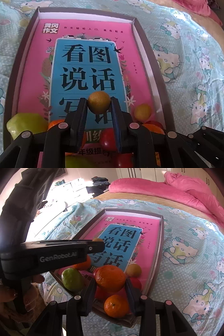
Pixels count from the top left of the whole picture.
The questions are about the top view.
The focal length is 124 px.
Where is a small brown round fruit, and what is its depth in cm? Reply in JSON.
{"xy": [99, 102], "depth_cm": 11.5}
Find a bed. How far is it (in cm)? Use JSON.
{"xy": [193, 45], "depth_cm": 34.9}
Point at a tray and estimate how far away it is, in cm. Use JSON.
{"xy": [151, 61], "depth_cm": 21.4}
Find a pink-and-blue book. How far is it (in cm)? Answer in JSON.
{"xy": [86, 61], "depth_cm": 20.5}
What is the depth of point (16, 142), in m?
0.055
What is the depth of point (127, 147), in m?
0.065
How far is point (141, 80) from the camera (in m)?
0.209
